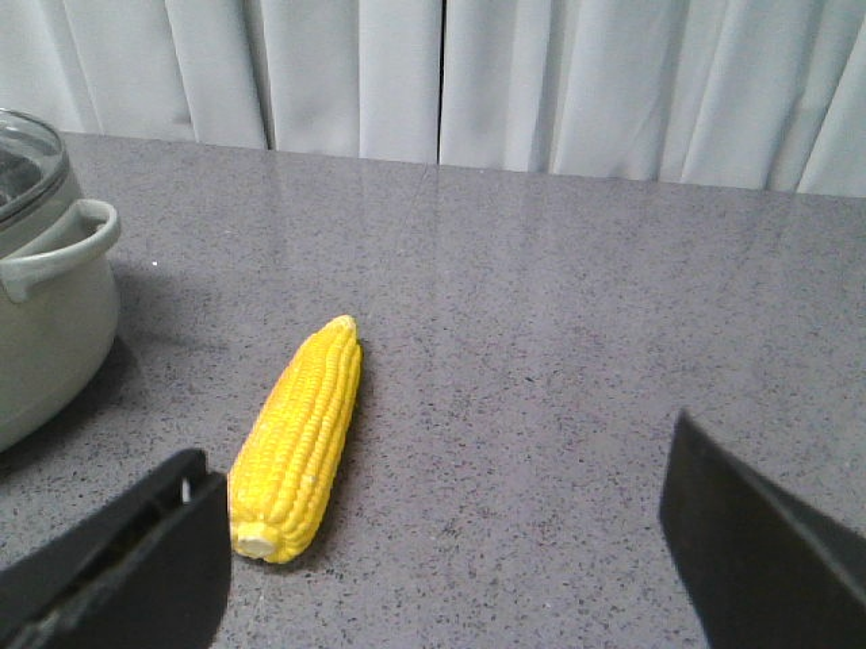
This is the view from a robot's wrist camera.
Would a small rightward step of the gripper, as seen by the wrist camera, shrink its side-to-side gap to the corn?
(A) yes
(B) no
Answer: (B) no
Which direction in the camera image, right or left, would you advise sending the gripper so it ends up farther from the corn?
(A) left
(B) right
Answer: (B) right
